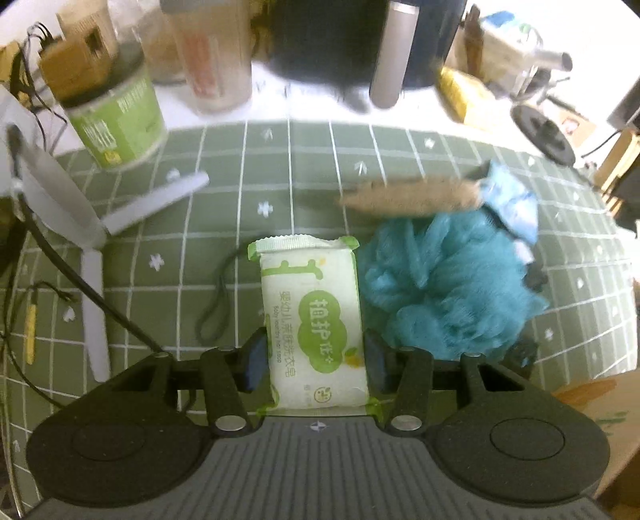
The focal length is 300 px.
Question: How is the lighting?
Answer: Bright, washed out near the top

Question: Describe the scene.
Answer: A black gripper holds a small white and green packet over a table covered with a green grid-patterned cloth. A fluffy teal pouf lies to the right, and white plastic parts and dark cables are on the left. Containers and other clutter line the back of the table.

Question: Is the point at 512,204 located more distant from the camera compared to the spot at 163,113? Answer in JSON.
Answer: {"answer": false}

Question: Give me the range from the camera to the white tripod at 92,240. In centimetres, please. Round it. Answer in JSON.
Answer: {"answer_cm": 20}

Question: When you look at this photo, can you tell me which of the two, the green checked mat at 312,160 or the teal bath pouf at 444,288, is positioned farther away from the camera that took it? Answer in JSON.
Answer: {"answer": "green checked mat"}

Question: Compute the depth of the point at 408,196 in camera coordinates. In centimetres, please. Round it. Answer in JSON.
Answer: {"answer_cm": 18}

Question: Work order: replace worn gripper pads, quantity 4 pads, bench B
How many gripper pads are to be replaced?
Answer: 4 pads

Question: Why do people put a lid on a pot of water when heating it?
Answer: A lid traps heat and steam, so the water boils faster.

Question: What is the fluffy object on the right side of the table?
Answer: Pouf

